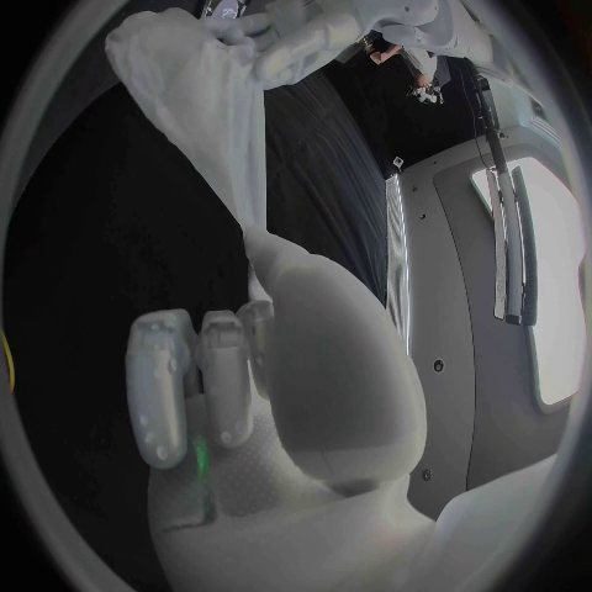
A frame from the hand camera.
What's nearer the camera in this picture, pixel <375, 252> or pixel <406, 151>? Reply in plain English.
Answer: Of pixel <375, 252> and pixel <406, 151>, the camera is closer to pixel <375, 252>.
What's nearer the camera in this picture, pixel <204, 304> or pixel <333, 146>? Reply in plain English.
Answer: Of pixel <204, 304> and pixel <333, 146>, the camera is closer to pixel <204, 304>.
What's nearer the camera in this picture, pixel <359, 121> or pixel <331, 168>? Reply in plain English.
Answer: Of pixel <359, 121> and pixel <331, 168>, the camera is closer to pixel <331, 168>.
